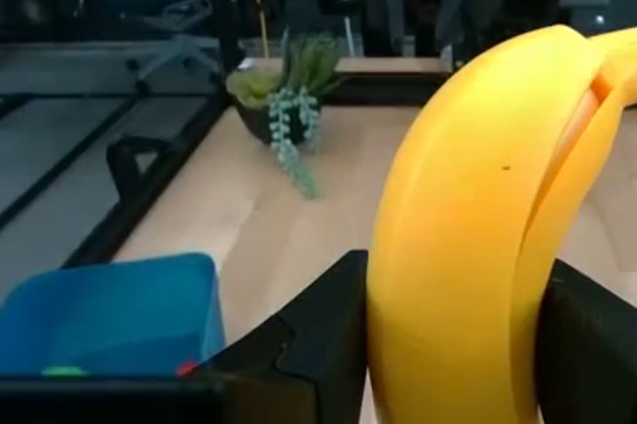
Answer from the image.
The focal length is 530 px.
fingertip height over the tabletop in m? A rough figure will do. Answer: 0.23 m
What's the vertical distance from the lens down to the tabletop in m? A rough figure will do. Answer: 0.31 m
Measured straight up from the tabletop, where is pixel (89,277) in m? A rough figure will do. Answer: 0.06 m
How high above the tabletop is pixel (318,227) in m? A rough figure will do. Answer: 0.00 m
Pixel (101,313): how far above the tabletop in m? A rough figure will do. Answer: 0.04 m
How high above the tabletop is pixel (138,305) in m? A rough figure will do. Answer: 0.04 m
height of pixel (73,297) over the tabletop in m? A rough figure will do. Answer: 0.05 m
